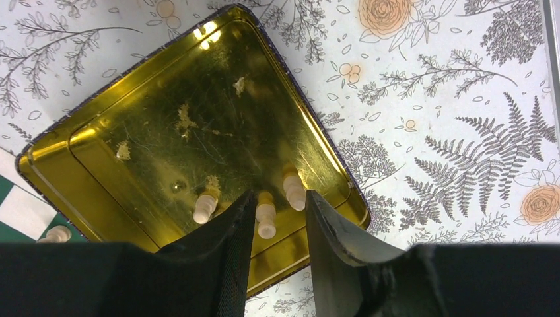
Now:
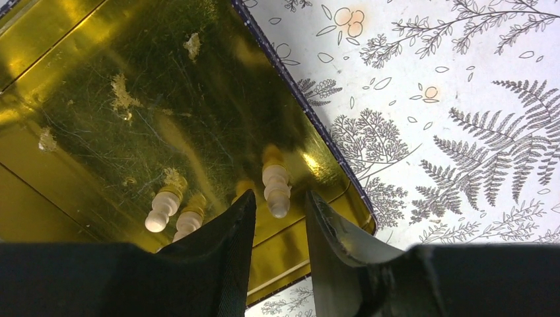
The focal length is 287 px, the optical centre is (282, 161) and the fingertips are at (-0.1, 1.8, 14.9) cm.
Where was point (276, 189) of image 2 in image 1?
[294, 193]
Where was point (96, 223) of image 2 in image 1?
[147, 220]
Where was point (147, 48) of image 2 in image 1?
[207, 86]
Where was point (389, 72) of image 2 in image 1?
[379, 108]
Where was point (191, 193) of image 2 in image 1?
[226, 197]
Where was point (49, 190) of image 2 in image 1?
[117, 191]
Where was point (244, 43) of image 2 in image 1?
[277, 84]
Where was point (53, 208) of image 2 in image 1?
[116, 206]
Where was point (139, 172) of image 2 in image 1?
[187, 178]
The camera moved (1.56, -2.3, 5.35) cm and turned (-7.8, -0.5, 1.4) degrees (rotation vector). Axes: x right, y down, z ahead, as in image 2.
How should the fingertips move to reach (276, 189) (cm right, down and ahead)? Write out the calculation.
In image 1: (294, 193)
Lens distortion: small
Corrected for the turn = (294, 193) rotated by (7.8, 0.5, -1.4) degrees = (297, 153)
Shift in y = 153 - 189 = -36 px
Pixels from centre = 153 - 161 = -8 px
Depth = (focal length * move down - pixels from centre * move ahead) / shift = (287 * (-2.3) - (-8) * 5.35) / (-36) = (-660.1 - (-42.8)) / (-36) = -617.3 / (-36) = 17.1 cm
Right of the camera = (x - centre x) * depth / focal length = (276 - 282) * 17.1 / 287 = -0.4 cm
Down from the camera = (y - centre y) * depth / focal length = (189 - 161) * 17.1 / 287 = 1.7 cm
From the fingertips = (right, down, depth) - fingertips = (-0.4, 1.7, 17.1) - (-0.1, 1.8, 14.9) = (-0.3, -0.1, 2.2) cm
Between the fingers? no
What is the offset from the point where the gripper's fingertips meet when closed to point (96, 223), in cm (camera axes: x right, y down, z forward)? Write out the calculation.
In image 1: (147, 220)
Lens distortion: small
Corrected for the turn = (147, 220) rotated by (7.8, 0.5, -1.4) degrees = (154, 183)
Shift in x = 154 - 96 = 58 px
Pixels from centre = 154 - 282 = -128 px
Depth = (focal length * move right - pixels from centre * move ahead) / shift = (287 * 1.56 - (-128) * 5.35) / 58 = (447.72 - (-684.8)) / 58 = 1132.52 / 58 = 19.5 cm
Right of the camera ≈ -12.8 cm
Down from the camera ≈ 4.3 cm
From the fingertips = (right, down, depth) - fingertips = (-12.8, 4.3, 19.5) - (-0.1, 1.8, 14.9) = (-12.7, 2.5, 4.6) cm
Between the fingers? no
